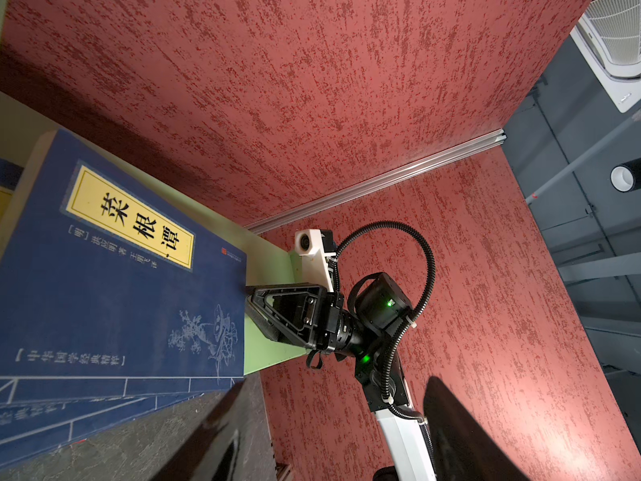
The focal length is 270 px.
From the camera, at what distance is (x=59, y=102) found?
0.407 metres

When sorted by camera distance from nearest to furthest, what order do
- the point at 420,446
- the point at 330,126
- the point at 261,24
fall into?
the point at 261,24 < the point at 420,446 < the point at 330,126

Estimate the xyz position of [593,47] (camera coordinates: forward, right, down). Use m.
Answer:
(1.541, 1.684, -1.112)

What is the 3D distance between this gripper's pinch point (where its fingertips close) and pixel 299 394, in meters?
0.893

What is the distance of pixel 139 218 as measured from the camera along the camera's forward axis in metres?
0.194

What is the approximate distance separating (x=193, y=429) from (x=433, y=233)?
781 mm

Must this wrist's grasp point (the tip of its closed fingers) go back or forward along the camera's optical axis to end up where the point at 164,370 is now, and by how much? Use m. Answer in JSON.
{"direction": "forward", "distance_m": 0.093}

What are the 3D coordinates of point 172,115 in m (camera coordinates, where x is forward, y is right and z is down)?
(0.467, -0.246, -0.196)

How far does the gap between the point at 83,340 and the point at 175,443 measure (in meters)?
0.515

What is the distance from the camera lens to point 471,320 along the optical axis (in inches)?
30.43

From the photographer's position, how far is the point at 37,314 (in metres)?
0.135

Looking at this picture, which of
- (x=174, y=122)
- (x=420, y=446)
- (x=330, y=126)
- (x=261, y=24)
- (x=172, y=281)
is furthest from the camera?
(x=330, y=126)

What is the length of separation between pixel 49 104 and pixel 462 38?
2.105 ft

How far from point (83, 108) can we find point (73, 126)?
0.161ft

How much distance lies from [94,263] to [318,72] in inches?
16.32

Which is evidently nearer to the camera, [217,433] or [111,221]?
[217,433]

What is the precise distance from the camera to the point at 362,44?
0.418m

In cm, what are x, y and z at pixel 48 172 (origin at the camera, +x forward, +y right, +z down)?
(14.9, -14.0, -3.3)

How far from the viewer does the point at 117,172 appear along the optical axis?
0.598ft

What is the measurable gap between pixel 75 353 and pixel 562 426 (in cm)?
100.4

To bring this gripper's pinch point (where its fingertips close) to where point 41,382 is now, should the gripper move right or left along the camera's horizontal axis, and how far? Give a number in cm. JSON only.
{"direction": "left", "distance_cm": 13.2}

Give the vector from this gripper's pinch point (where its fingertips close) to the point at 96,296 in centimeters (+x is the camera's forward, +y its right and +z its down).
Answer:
(6.4, -13.1, -2.1)

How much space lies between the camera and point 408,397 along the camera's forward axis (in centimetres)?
38.0

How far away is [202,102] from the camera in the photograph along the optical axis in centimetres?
45.7

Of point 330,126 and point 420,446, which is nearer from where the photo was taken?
point 420,446

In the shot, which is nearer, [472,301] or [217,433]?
[217,433]

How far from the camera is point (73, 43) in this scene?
1.113 ft
